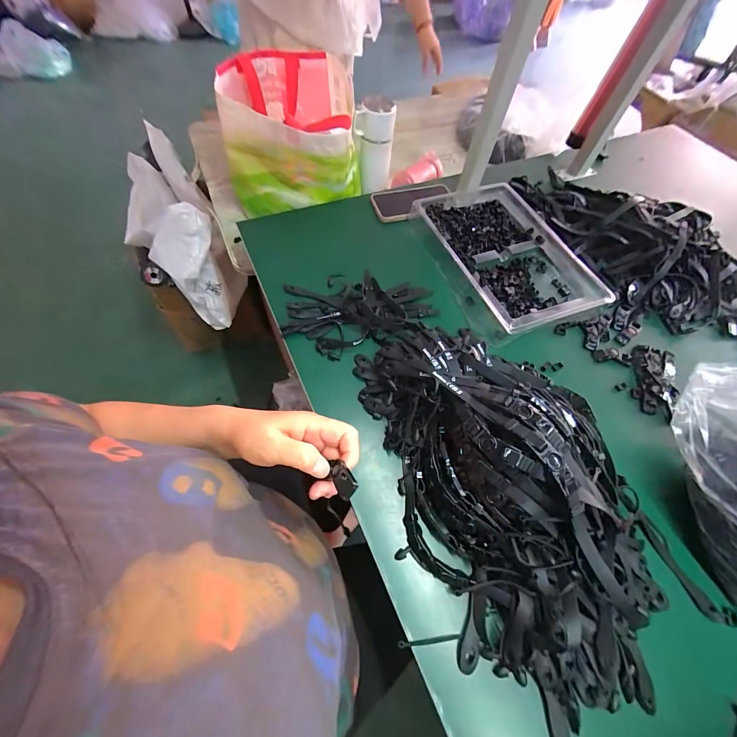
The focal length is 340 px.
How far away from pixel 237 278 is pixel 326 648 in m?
1.065

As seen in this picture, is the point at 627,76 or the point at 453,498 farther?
the point at 627,76

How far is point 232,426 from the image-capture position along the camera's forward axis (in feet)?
1.100

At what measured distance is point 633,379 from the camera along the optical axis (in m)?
0.519

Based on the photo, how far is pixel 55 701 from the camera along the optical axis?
135 mm

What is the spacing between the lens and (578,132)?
2.491ft

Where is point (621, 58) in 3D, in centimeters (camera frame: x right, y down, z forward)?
(49.1, -60.2, 65.2)

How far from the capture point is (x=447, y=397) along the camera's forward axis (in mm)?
385

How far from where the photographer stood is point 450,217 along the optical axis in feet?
2.125

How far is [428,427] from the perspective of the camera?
408 mm

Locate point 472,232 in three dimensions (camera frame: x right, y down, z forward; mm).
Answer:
(196, -257, 635)

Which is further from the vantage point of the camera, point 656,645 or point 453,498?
point 656,645

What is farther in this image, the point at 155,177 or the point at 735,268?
the point at 155,177

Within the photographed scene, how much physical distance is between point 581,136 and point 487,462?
843 mm

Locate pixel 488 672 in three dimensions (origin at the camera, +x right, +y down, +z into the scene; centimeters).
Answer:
(25.3, 64.1, 71.0)

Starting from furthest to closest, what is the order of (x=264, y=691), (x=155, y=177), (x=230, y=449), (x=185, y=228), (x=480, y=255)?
(x=155, y=177)
(x=185, y=228)
(x=480, y=255)
(x=230, y=449)
(x=264, y=691)

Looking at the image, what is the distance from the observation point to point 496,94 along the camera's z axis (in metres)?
0.567

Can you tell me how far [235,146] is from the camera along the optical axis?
64.8 centimetres

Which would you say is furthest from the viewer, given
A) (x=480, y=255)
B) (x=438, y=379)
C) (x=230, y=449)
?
(x=480, y=255)

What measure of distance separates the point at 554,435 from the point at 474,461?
3.09 inches

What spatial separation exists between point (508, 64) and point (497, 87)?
0.036 m

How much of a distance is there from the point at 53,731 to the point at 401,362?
1.240ft

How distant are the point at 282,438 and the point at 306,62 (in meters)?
0.810
